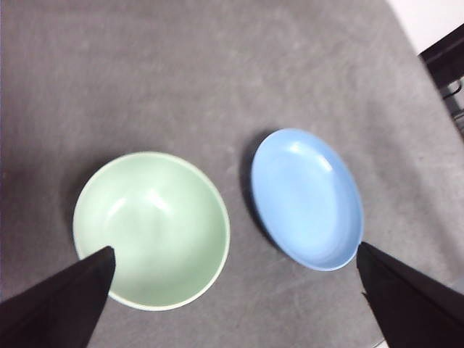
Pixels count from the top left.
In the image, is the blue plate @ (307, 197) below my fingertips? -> No.
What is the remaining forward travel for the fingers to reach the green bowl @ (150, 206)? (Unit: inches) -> About 7.9 inches.
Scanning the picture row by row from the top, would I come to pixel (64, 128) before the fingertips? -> Yes.
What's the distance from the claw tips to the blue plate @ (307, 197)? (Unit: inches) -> That's about 14.5 inches.
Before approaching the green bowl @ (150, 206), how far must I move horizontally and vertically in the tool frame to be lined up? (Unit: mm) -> You'd move 91 millimeters left and 78 millimeters down.
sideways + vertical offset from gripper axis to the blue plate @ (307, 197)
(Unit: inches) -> Move the gripper 3.9 inches right and 5.0 inches down.
